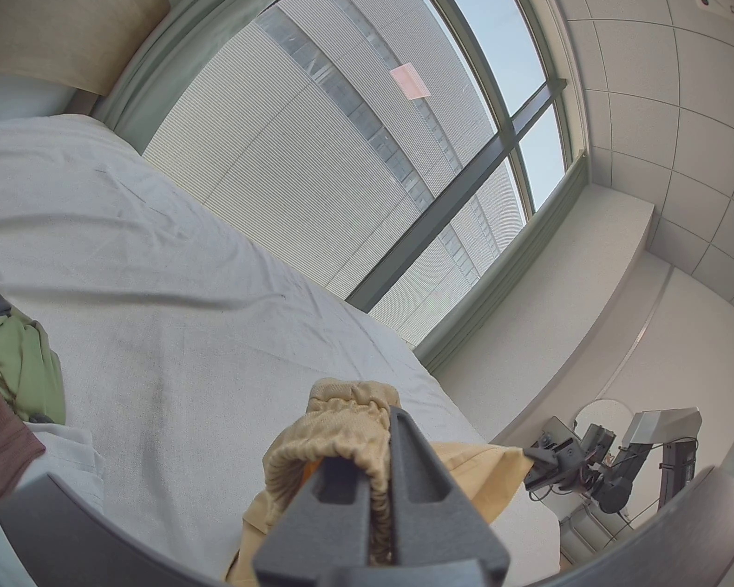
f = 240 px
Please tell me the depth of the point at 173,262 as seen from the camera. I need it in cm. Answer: 39.7 centimetres
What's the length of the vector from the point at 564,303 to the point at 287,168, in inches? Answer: 87.4 inches
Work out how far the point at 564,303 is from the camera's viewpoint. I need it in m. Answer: 1.651 metres
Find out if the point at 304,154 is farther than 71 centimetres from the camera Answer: Yes
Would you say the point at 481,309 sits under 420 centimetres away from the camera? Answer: Yes
